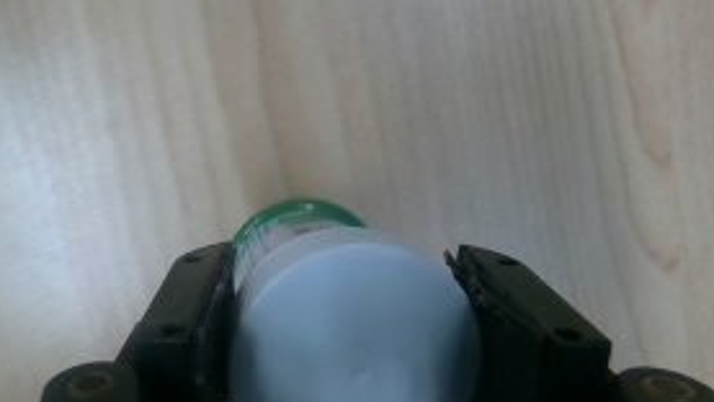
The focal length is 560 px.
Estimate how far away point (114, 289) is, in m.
0.162
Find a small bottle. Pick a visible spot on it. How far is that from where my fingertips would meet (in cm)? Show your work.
Where the fingertips would meet: pixel (332, 297), depth ~ 11.2 cm
Small bottle: pixel (354, 341), depth ~ 8.1 cm
Forward = object depth - fingertip depth = 8.1 - 11.2 = -3.1 cm
Right of the fingertips ~ 0.1 cm
Down from the fingertips ~ 0.4 cm
Distance = sqrt(forward**2 + right**2 + down**2) = sqrt((-3.1)**2 + 0.1**2 + 0.4**2) = 3.1 cm
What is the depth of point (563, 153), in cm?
16.5
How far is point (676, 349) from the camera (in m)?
0.183
